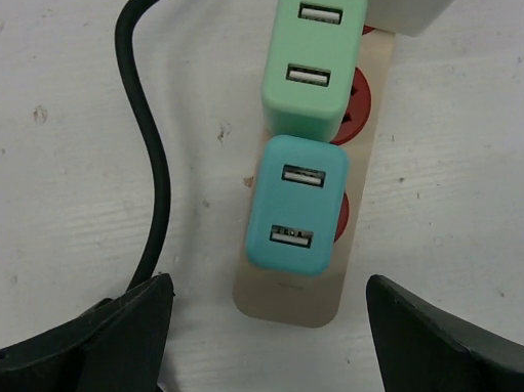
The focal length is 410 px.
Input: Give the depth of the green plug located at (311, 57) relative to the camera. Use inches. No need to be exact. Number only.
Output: 5
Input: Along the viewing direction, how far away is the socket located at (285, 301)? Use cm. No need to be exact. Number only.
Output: 18
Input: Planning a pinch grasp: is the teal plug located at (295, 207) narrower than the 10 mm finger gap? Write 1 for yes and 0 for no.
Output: 0
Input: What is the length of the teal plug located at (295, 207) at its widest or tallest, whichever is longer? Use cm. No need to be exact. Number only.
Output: 4
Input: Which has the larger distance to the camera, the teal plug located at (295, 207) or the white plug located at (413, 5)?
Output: white plug
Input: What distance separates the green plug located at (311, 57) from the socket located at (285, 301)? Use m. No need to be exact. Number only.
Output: 0.10
